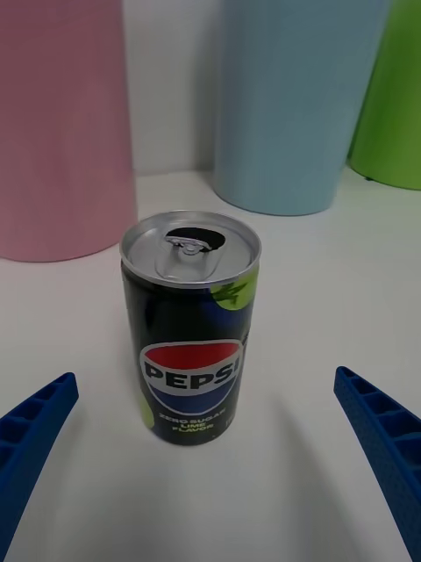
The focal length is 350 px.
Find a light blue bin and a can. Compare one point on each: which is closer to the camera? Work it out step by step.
Light blue bin: pixel (291, 97), depth ≈ 30.4 cm
Can: pixel (190, 295), depth ≈ 11.0 cm
Depths: 11.0 < 30.4
Closer: can
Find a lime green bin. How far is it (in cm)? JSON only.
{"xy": [388, 135], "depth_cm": 43.9}
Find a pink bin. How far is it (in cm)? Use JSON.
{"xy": [66, 159], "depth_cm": 24.7}
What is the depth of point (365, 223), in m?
0.371
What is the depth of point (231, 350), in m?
0.133
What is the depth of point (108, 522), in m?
0.140
